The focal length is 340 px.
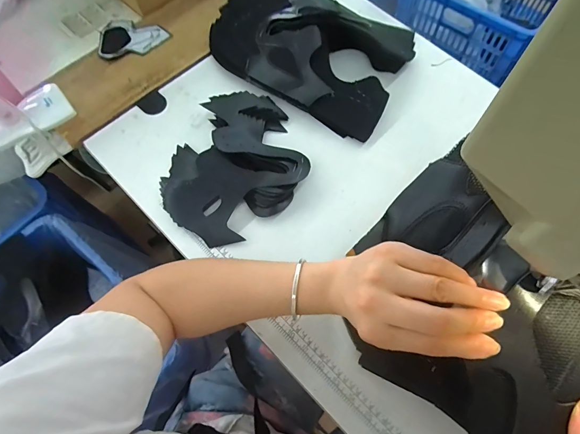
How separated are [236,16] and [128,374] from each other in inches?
21.57

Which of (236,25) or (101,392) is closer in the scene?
(101,392)

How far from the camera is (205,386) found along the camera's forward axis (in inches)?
21.90

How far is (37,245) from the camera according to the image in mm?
715

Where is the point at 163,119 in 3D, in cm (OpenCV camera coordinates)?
(-19.5, -15.0, 54.9)

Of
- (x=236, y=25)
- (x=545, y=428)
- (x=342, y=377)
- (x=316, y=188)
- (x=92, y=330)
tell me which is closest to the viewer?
(x=545, y=428)

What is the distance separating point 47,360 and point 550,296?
346mm

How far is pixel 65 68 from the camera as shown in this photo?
0.605 metres

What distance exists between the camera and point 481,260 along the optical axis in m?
0.243

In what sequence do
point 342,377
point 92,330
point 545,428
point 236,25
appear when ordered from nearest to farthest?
point 545,428 → point 92,330 → point 342,377 → point 236,25

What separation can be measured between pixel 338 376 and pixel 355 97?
1.276 ft

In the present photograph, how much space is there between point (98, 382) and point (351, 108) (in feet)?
1.486

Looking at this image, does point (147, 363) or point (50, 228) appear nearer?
point (147, 363)

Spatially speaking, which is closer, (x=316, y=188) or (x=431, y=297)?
(x=431, y=297)

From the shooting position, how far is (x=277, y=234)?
46.8 centimetres

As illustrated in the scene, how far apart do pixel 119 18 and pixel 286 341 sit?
0.654 m

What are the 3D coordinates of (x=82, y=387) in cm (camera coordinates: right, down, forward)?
(-13.6, 11.3, 22.0)

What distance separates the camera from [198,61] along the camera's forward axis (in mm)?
590

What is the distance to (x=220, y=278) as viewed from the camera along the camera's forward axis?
1.123ft

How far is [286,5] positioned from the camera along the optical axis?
581 millimetres

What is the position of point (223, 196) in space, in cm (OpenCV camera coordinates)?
(-8.9, -2.6, 46.8)

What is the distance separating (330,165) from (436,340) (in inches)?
13.21

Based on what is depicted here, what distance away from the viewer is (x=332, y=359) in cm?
39.2
